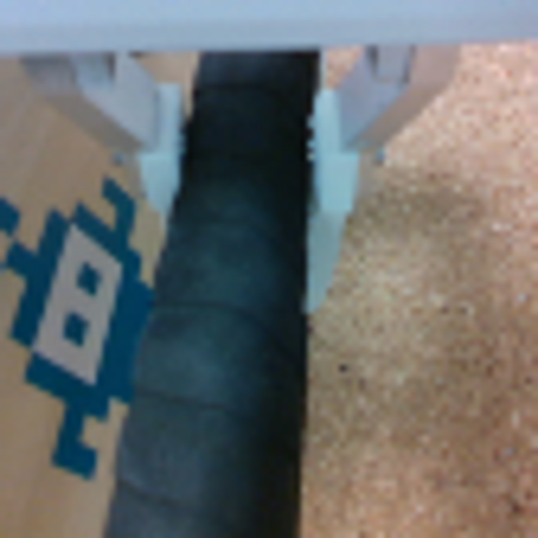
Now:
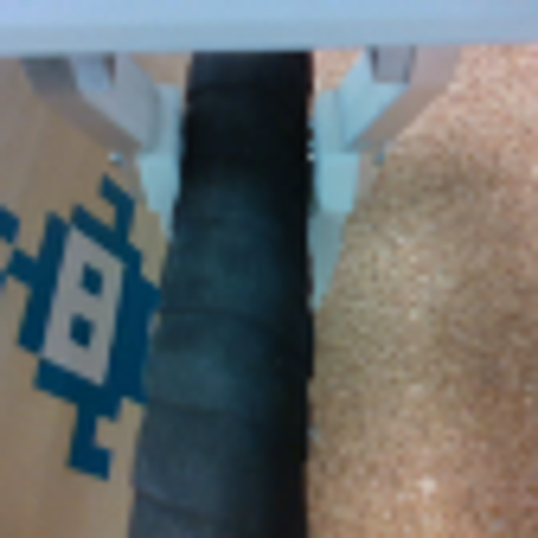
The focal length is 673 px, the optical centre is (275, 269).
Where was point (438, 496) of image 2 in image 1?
out of view
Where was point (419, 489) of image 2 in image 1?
out of view
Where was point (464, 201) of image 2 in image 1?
out of view
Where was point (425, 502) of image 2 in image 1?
out of view
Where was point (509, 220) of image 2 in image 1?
out of view
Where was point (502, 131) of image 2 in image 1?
out of view
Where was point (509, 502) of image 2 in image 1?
out of view
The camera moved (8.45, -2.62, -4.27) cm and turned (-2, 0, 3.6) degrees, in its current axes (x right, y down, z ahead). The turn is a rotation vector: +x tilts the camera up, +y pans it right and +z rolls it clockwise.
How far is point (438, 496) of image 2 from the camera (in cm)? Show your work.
In image 1: out of view, so can't triangulate
Estimated depth ≈ 24.1 cm
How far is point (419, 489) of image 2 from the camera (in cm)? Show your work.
In image 1: out of view, so can't triangulate
Estimated depth ≈ 24.4 cm
